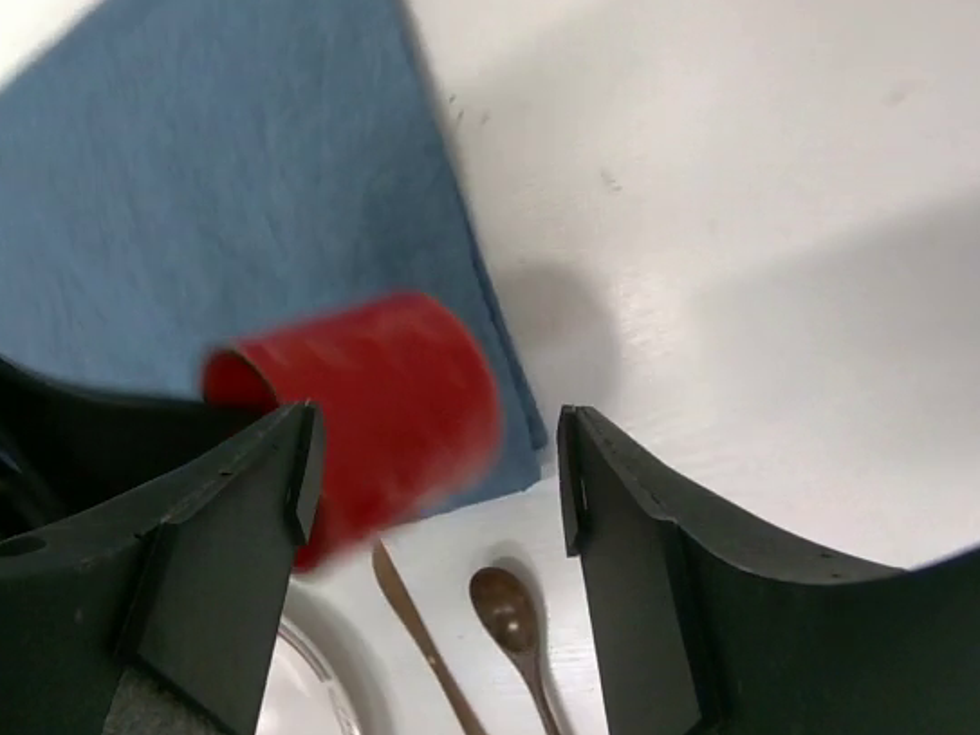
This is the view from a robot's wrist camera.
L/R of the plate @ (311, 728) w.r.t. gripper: Left
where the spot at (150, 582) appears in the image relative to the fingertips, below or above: Below
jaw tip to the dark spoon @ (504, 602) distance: 24.7 cm
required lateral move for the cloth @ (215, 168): Left
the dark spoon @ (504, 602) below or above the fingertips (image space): Below
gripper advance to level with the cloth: 27.5 cm
